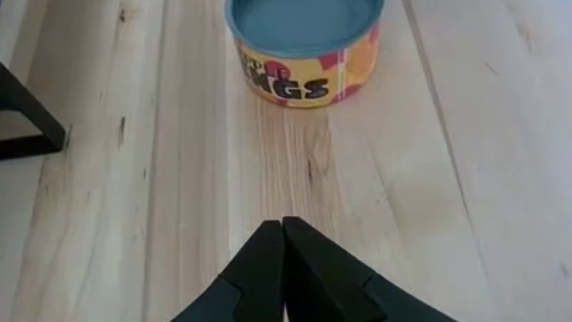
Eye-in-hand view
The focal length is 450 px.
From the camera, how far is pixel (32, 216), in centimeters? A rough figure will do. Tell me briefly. Pixel (32, 216) is at a depth of 19 centimetres.
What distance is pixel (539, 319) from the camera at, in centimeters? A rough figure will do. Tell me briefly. Pixel (539, 319) appears at a camera distance of 15 centimetres.
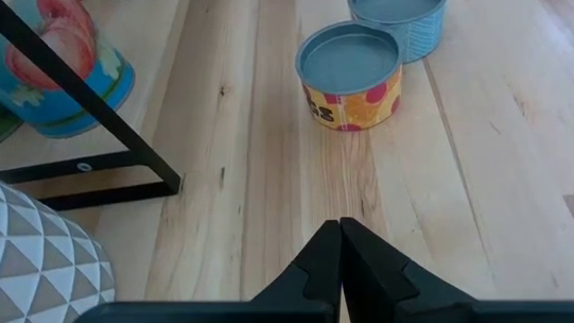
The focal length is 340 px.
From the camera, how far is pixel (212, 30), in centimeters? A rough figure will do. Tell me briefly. Pixel (212, 30) is at a depth of 32 centimetres.
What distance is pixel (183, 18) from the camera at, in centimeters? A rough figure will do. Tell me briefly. Pixel (183, 18) appears at a camera distance of 26 centimetres.
